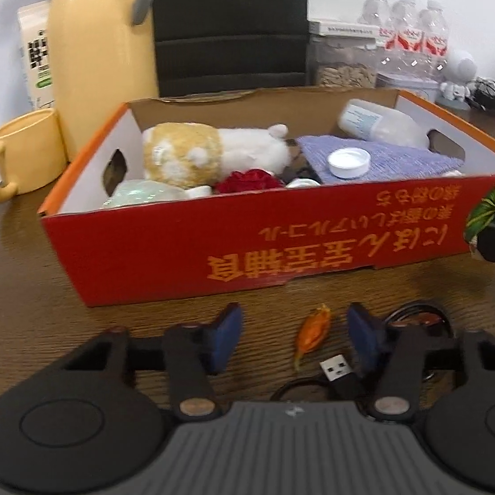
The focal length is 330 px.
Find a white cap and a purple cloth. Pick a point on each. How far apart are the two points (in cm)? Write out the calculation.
White cap: pixel (349, 162), depth ≈ 22.9 cm
Purple cloth: pixel (387, 156), depth ≈ 23.8 cm
Gap across the image ≈ 3.1 cm
Depth gap = 23.8 - 22.9 = 0.9 cm
Straight-line distance = sqrt(gap across the image^2 + depth gap^2) = sqrt(3.1^2 + 0.9^2) = 3.2 cm
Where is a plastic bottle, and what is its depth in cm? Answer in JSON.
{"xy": [369, 122], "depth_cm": 31.5}
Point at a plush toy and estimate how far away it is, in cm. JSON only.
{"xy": [209, 151], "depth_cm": 22.5}
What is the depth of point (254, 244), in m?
0.174
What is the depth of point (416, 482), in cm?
3.8
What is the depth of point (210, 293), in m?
0.190
